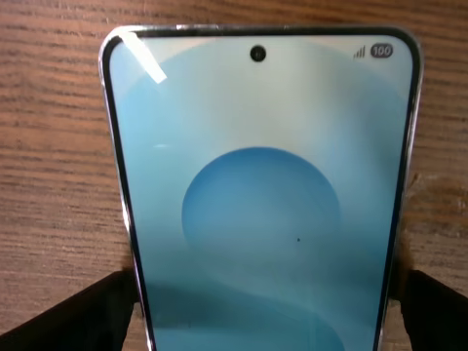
Prompt: Report the horizontal and vertical correction that brings the gripper in line with the phone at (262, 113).
Response: The planar move that aligns the end effector with the phone is 0.0 inches left and 2.1 inches up.

Prompt: how far away is the phone from the camera in this shot
Response: From where the picture was taken, the phone is about 3.0 inches away.

